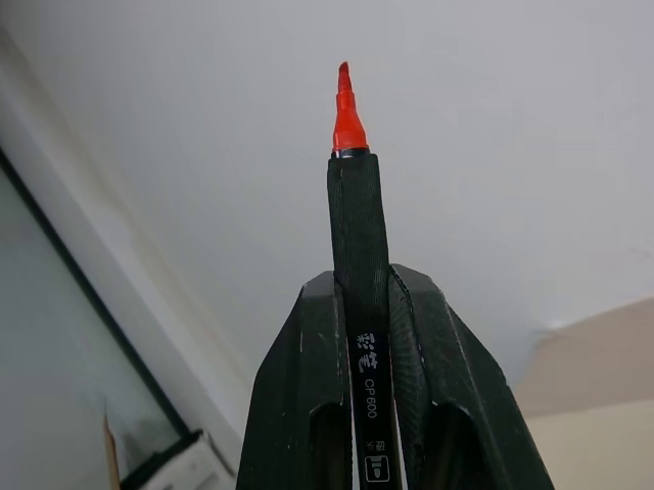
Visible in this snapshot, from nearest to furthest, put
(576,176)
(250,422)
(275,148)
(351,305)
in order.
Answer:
(250,422) < (351,305) < (576,176) < (275,148)

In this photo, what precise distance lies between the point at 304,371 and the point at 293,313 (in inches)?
0.80

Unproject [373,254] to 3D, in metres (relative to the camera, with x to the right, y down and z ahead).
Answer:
(0.010, 0.002, 0.093)

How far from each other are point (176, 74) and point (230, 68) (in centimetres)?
17.2

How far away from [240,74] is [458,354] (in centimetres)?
78.2

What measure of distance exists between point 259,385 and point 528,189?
0.52 metres

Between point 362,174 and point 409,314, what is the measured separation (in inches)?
1.51

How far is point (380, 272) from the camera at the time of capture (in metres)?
0.09

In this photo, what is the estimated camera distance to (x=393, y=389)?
0.259 ft

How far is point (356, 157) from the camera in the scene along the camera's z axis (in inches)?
3.88

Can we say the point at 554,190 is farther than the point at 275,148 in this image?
No

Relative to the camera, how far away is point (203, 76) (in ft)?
2.63

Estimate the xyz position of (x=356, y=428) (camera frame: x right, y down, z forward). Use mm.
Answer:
(6, 40, 88)

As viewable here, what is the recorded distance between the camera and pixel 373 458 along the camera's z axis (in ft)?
0.29

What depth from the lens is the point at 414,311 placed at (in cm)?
7.4

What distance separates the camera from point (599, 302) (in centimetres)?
50.3

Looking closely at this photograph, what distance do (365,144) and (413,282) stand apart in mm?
37

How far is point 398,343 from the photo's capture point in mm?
79

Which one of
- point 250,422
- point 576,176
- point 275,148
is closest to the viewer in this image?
point 250,422

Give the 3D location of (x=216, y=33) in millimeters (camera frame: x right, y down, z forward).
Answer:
(-209, -397, 745)

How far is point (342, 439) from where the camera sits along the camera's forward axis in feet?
0.20

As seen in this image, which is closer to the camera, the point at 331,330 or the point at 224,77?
the point at 331,330

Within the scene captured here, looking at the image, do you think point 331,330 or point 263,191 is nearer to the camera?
point 331,330
